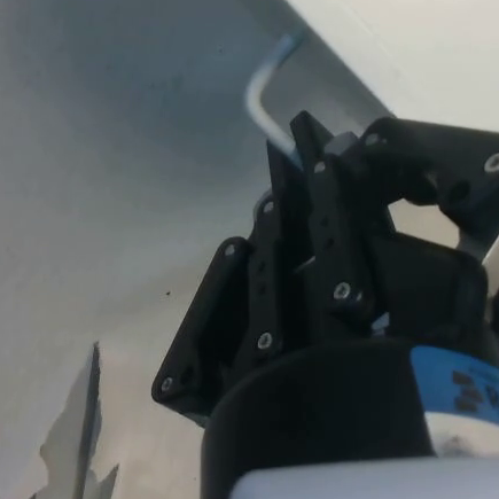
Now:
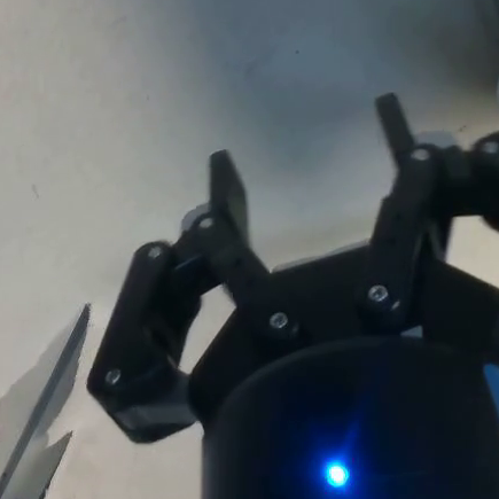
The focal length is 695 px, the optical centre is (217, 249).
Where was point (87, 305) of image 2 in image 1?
[95, 344]
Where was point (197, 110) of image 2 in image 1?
[137, 137]
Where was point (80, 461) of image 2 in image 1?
[138, 491]
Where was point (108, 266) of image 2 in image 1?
[101, 304]
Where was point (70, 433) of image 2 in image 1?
[116, 465]
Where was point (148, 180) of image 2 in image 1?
[112, 215]
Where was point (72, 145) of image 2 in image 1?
[28, 201]
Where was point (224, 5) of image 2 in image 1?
[128, 31]
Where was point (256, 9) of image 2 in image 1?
[162, 25]
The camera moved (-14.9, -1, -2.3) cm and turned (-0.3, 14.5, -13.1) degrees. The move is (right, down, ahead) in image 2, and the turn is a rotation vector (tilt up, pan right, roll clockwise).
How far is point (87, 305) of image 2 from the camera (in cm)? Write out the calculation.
Match in image 1: (95, 344)
Lens distortion: small
Corrected for the turn = (95, 344) rotated by (0.3, -14.5, 13.1) degrees = (-118, 294)
Parallax in x = -118 - 87 = -205 px
Pixels from centre = -118 - 217 = -335 px
Depth = (focal length × move right - pixels from centre × move ahead) / parallax = (695 × (-14.9) - (-335) × (-2.3)) / (-205) = (-10355.5 - 770.5) / (-205) = -11126 / (-205) = 54.3 cm
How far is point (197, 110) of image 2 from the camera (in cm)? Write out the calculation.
Match in image 1: (137, 137)
Lens distortion: small
Corrected for the turn = (137, 137) rotated by (0.3, -14.5, 13.1) degrees = (-19, 90)
Parallax in x = -19 - 197 = -216 px
Pixels from centre = -19 - 217 = -236 px
Depth = (focal length × move right - pixels from centre × move ahead) / parallax = (695 × (-14.9) - (-236) × (-2.3)) / (-216) = (-10355.5 - 542.8) / (-216) = -10898.3 / (-216) = 50.5 cm
